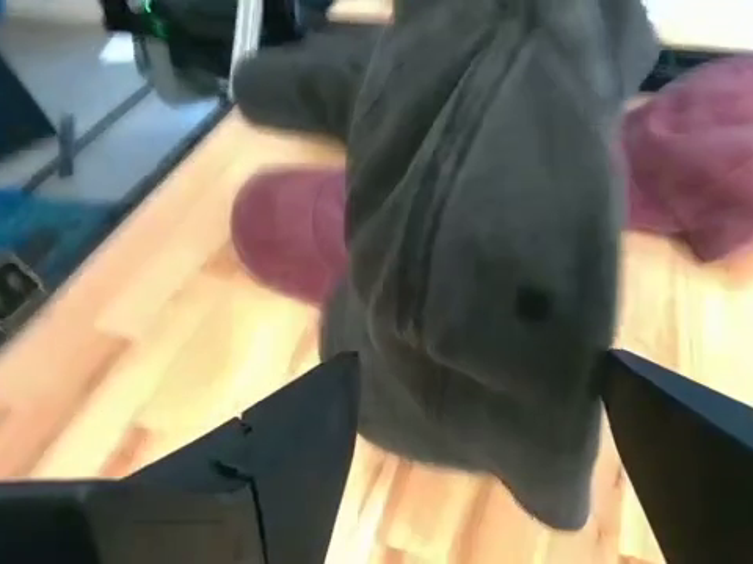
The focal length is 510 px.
Query: What's the remaining forward stroke to the hat @ (480, 267)?
Result: 0.015 m
Query: Check whether the end effector's approach axis comes within 0.03 m of the hat @ (480, 267).
A: No
B: Yes
Result: B
